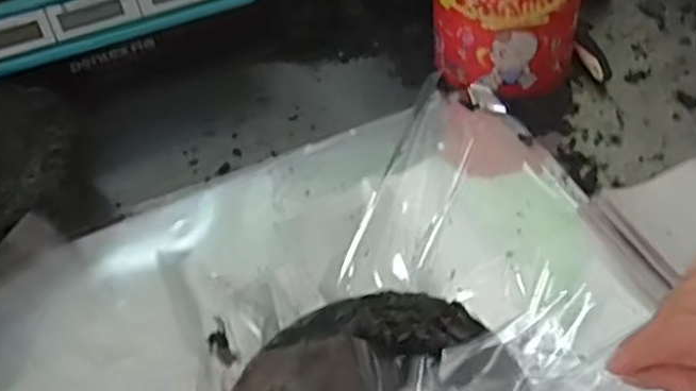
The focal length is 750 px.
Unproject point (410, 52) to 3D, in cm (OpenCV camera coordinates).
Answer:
(7.4, -17.1, 89.1)

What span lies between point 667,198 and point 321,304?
35.1 centimetres

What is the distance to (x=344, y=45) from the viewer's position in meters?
0.911

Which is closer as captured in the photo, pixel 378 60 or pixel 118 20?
pixel 118 20

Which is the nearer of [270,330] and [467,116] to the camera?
[270,330]

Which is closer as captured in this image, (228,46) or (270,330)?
(270,330)

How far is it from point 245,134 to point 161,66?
0.148m

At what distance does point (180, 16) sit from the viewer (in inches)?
32.42

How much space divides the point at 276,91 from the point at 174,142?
0.125m

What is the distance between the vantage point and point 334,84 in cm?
86.8

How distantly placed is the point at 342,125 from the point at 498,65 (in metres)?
0.181

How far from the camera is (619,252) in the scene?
2.066ft

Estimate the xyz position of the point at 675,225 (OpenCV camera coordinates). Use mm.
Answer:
(296, 29, 656)

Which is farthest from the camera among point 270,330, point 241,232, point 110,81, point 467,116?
point 110,81

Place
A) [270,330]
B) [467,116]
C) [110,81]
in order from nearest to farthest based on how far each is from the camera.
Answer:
[270,330], [467,116], [110,81]

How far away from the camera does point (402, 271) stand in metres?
0.524

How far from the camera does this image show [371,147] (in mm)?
758

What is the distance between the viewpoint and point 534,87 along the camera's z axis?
81.3 cm

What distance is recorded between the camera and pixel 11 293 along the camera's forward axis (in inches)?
26.87

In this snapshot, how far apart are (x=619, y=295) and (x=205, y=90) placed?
510 mm

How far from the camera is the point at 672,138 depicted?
781mm

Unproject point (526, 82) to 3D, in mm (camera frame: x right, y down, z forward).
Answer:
(196, -124, 808)

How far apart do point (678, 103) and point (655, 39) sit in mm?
114
